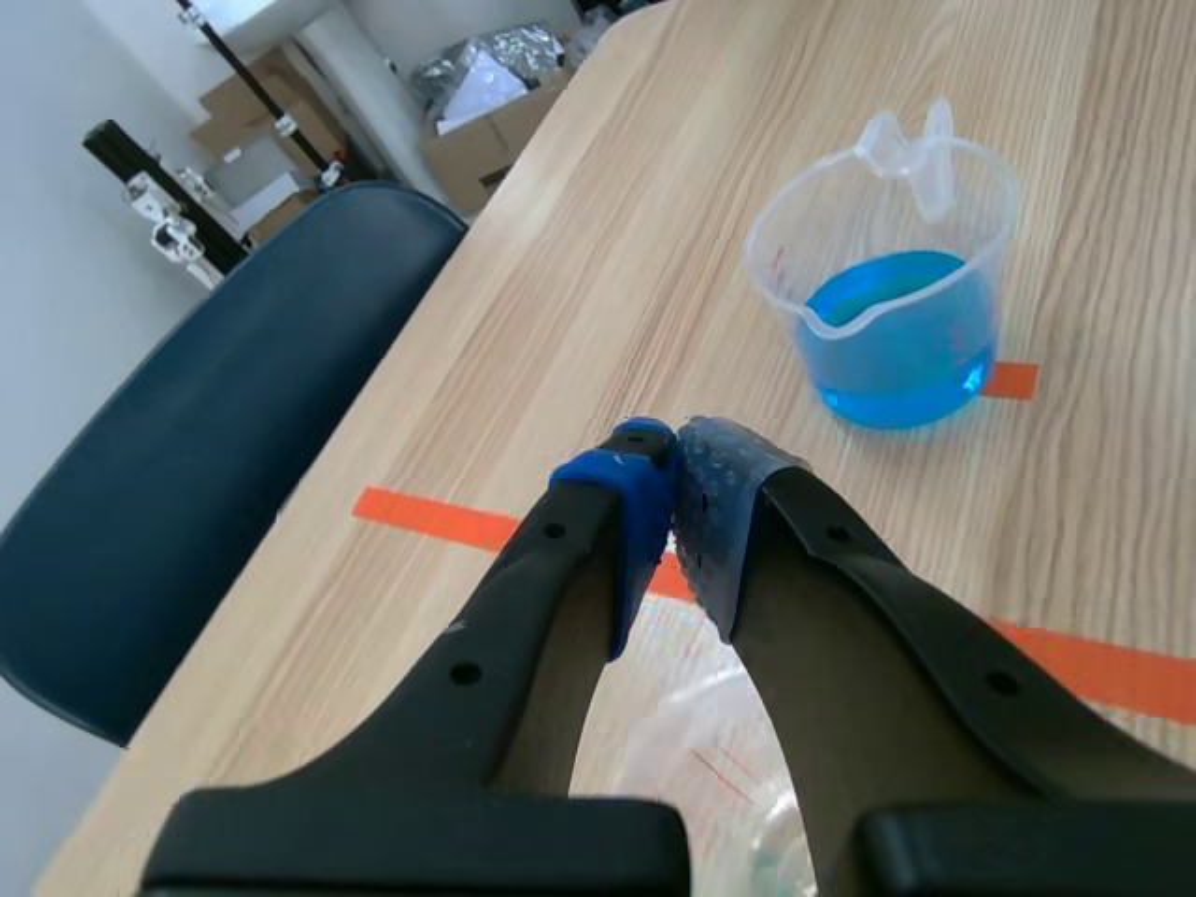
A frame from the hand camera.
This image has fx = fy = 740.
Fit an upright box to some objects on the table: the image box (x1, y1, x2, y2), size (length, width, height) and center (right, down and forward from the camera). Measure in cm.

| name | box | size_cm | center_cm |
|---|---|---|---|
| clear plastic measuring cup | [746, 99, 1018, 428] | [9.6, 9.2, 8.4] | [11.8, -6.1, 29.4] |

